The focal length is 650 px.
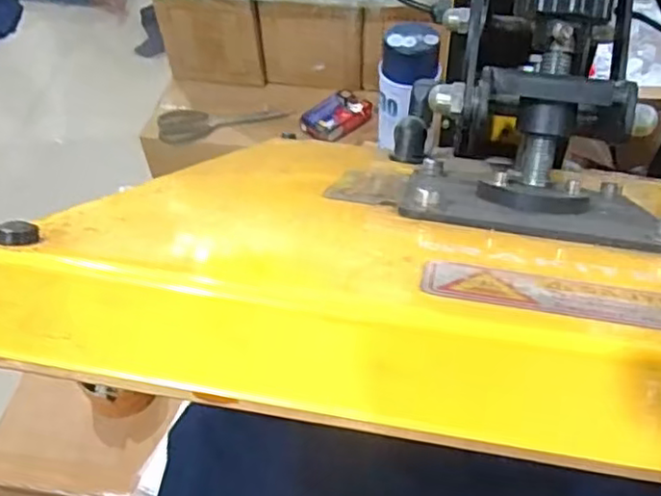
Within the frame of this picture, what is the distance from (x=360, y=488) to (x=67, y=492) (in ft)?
1.33

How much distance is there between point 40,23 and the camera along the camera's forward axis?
2.10m

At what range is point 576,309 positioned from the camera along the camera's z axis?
0.20 metres

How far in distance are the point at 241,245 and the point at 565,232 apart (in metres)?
0.16

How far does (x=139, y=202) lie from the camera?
0.874 ft

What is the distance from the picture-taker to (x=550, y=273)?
236 millimetres

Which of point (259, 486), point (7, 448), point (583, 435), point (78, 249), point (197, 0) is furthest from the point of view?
point (197, 0)

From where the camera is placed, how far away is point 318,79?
1020 millimetres

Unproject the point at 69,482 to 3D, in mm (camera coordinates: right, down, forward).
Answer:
(-274, 247, 704)

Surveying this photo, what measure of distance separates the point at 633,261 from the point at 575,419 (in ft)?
0.36

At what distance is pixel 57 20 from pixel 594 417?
2282 millimetres

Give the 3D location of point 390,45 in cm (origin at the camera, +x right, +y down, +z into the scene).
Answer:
(6.2, -21.0, 67.3)

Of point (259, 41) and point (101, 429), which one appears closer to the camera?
point (101, 429)

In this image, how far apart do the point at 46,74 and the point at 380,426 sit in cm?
210.2

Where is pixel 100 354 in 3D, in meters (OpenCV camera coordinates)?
(-0.071, 0.033, 0.204)

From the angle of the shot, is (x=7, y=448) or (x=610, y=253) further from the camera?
(x=7, y=448)

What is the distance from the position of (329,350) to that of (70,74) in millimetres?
2064

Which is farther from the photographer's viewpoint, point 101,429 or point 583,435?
point 101,429

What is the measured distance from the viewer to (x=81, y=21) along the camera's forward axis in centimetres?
209.1

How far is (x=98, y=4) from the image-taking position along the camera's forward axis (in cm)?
213.3

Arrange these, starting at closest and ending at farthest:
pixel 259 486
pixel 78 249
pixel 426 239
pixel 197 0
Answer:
pixel 78 249 → pixel 426 239 → pixel 259 486 → pixel 197 0

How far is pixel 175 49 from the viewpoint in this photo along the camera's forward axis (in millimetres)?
953

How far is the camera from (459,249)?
256mm
